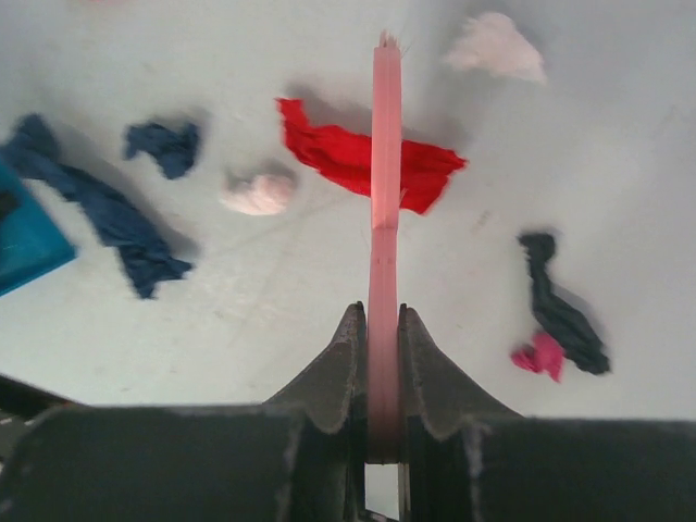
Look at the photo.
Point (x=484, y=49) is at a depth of 11.2 inches.
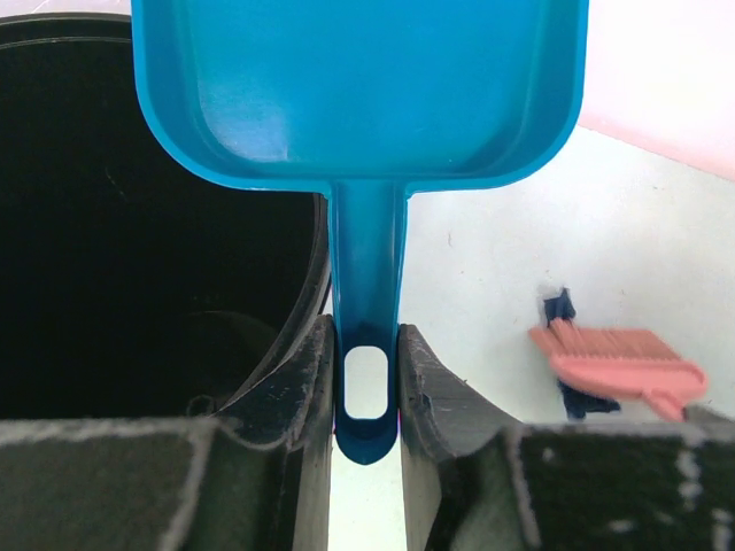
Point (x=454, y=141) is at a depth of 5.7 inches.
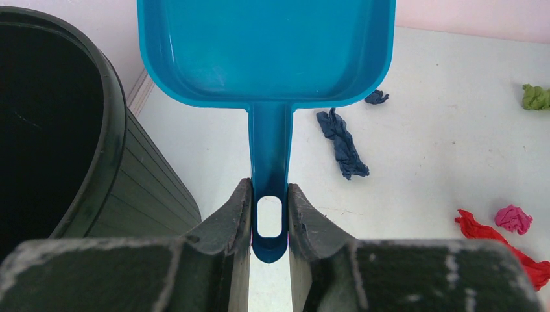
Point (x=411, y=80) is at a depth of 19.3 inches.
